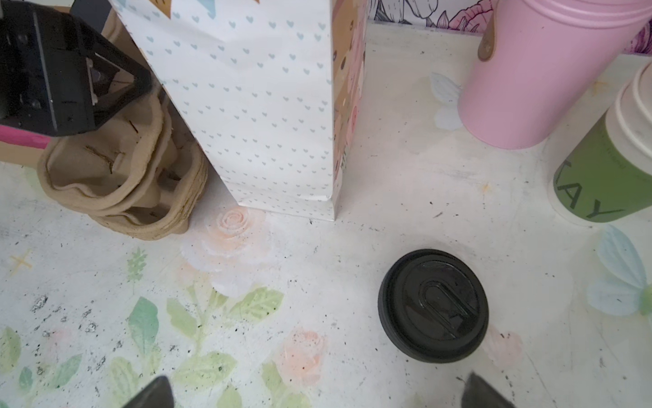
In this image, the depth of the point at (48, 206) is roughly 35.7 centimetres.
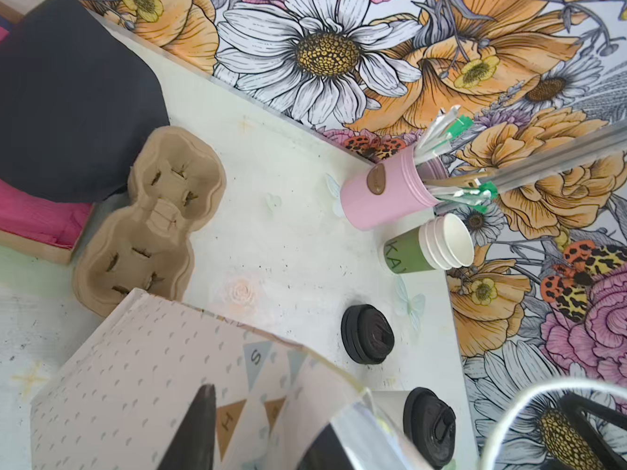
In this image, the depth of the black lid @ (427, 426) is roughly 43.8 centimetres.
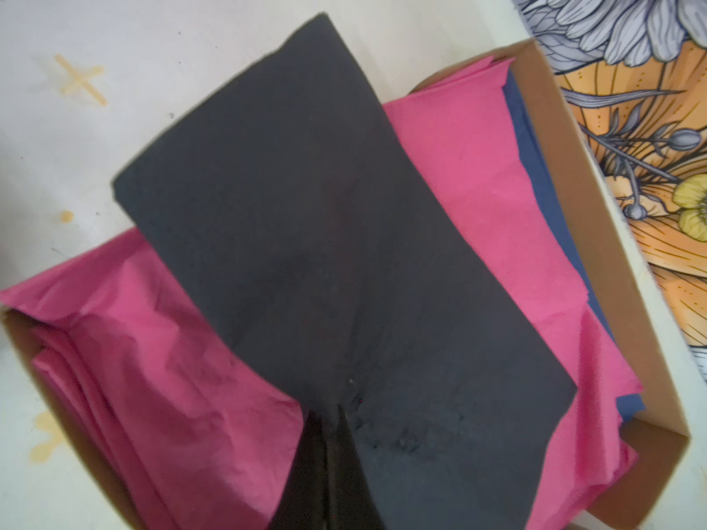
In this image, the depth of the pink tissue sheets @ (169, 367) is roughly 8.8 centimetres.
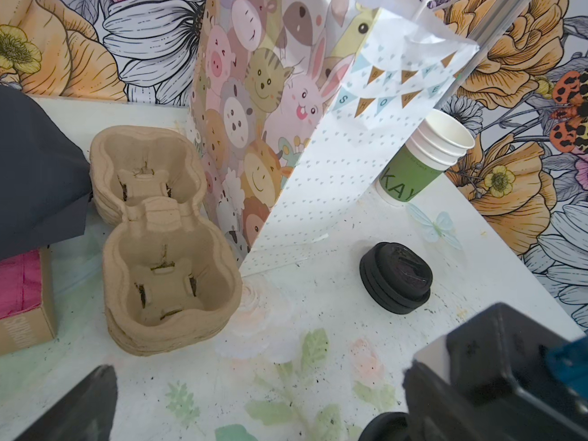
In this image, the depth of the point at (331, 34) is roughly 17.9 centimetres.
